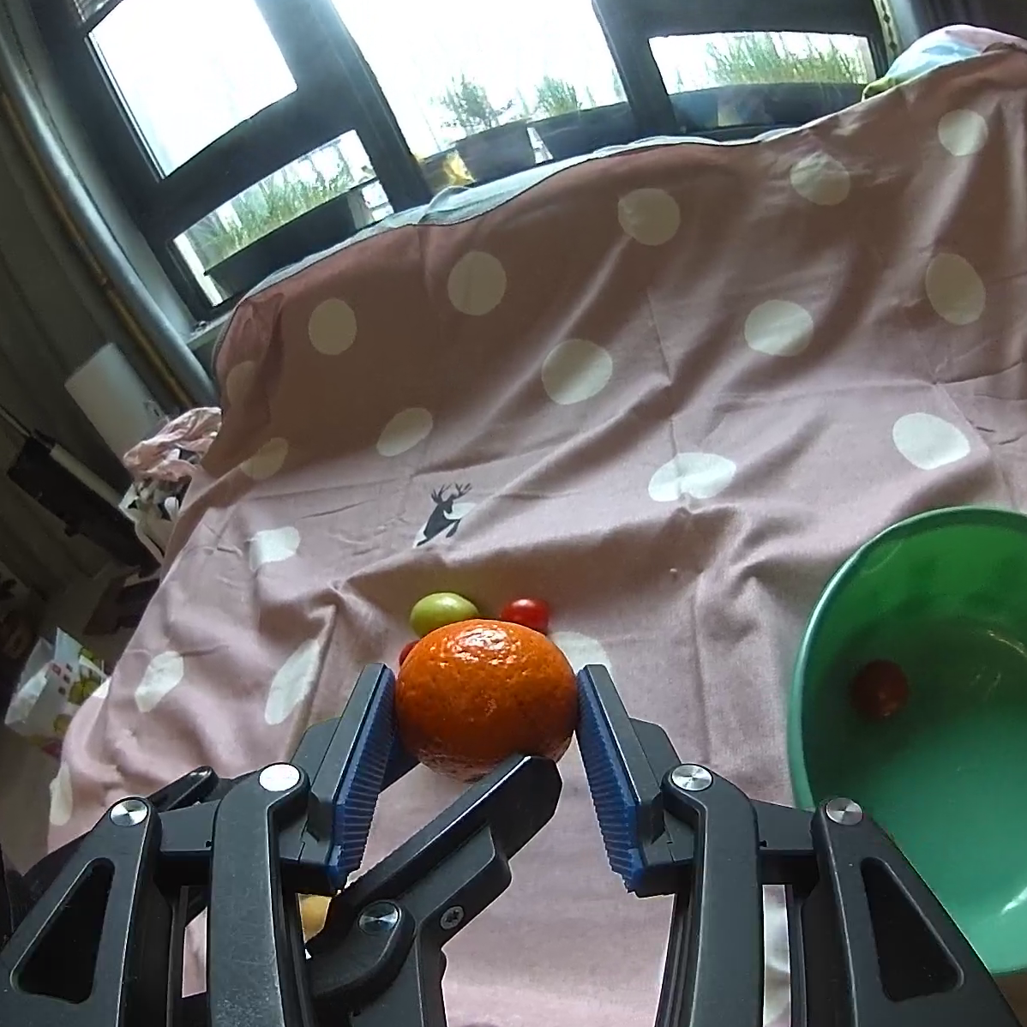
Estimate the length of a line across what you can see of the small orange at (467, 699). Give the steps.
Actual size ≈ 3.9 cm
Edges: (396, 717), (572, 675)
Size in the image = √((572 - 396)² + (717 - 675)²) = 181 px
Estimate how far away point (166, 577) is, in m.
0.537
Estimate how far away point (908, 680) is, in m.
0.197
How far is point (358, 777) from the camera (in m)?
0.082
